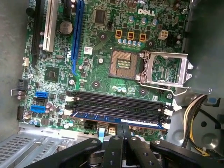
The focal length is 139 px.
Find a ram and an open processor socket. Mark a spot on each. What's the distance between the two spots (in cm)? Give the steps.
Ram: at (91, 116), depth: about 20.5 cm
Open processor socket: at (122, 64), depth: about 21.7 cm
Difference in the image plane: about 9.2 cm
Depth difference = 21.7 - 20.5 = 1.2 cm
Total distance = sqrt(difference in the image plane^2 + depth difference^2) = sqrt(9.2^2 + 1.2^2) = 9.3 cm
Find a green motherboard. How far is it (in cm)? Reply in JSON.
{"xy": [95, 75], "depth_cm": 22.0}
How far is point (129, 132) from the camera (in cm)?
13.8
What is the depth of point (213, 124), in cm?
23.5
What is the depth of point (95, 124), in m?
0.225
